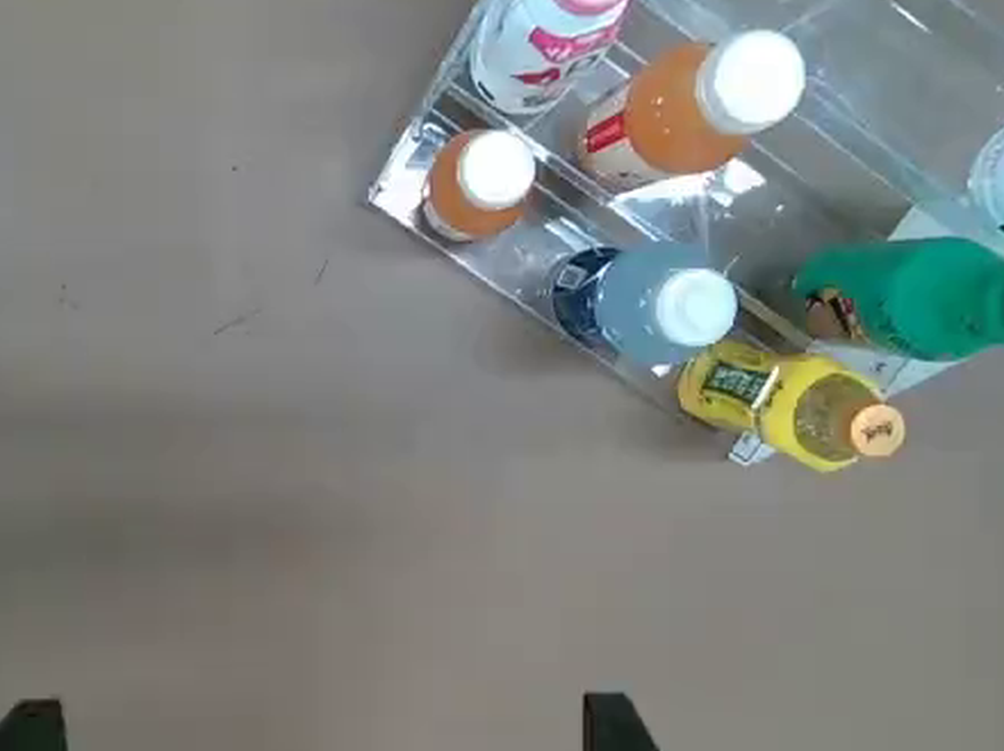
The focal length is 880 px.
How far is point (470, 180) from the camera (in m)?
0.457
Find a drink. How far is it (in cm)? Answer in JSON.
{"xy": [684, 117], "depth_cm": 39.4}
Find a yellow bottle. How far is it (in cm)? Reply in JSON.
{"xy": [820, 413], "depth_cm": 48.5}
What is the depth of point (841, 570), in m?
0.690
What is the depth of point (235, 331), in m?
0.666
